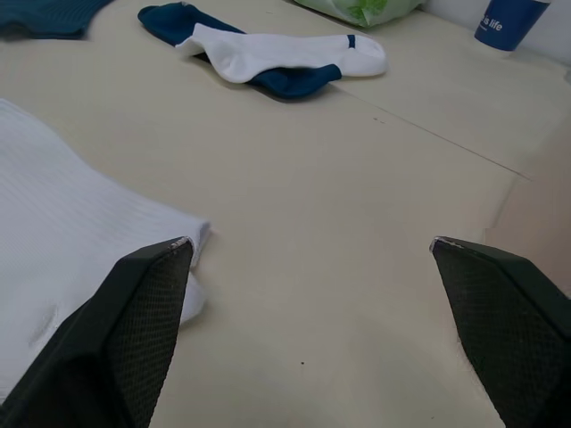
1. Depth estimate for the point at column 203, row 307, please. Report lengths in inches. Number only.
5.9
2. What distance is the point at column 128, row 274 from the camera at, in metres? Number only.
0.071
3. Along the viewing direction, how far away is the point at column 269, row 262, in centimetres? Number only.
17.5
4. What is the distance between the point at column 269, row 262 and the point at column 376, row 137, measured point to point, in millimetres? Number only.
152
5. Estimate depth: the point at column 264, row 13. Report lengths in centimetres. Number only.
42.8
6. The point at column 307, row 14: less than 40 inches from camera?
yes
